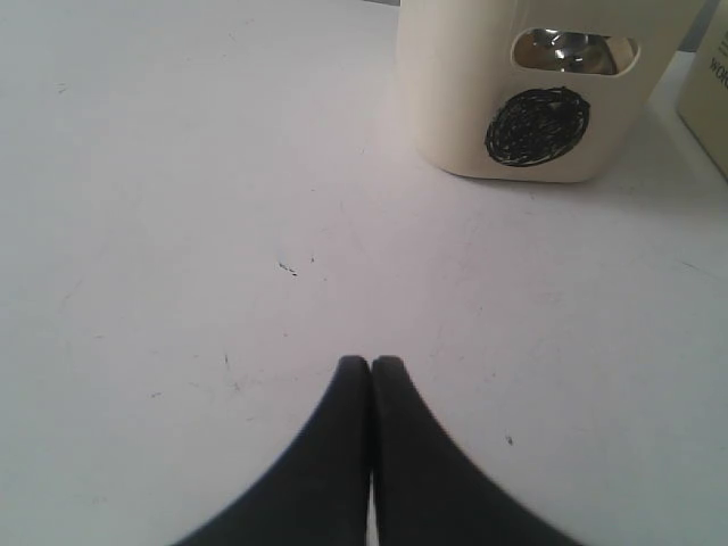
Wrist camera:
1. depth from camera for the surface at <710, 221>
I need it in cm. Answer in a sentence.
From the lens, the surface at <710, 221> is about 41.0 cm away.
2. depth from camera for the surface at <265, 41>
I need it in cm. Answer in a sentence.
From the lens, the surface at <265, 41> is about 54.9 cm away.
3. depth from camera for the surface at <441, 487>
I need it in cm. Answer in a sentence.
From the lens, the surface at <441, 487> is about 7.1 cm away.
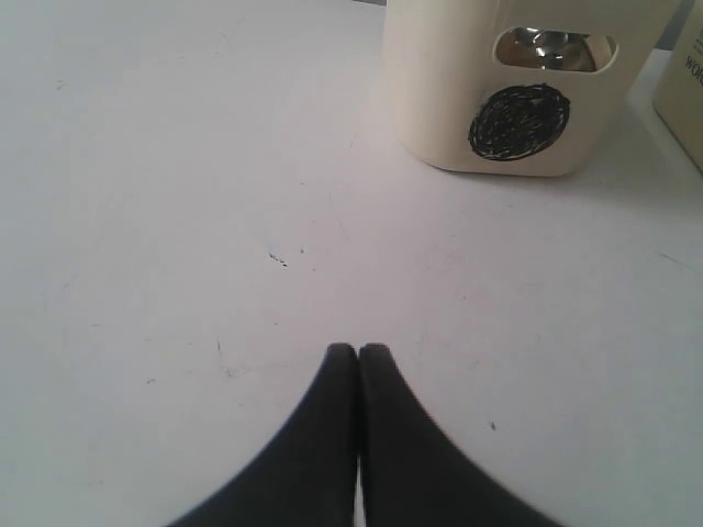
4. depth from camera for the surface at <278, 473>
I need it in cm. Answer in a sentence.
From the lens, the surface at <278, 473> is about 7.0 cm away.
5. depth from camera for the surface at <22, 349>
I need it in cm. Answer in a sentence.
From the lens, the surface at <22, 349> is about 25.8 cm away.
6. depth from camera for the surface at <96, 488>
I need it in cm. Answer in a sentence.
From the lens, the surface at <96, 488> is about 21.5 cm away.
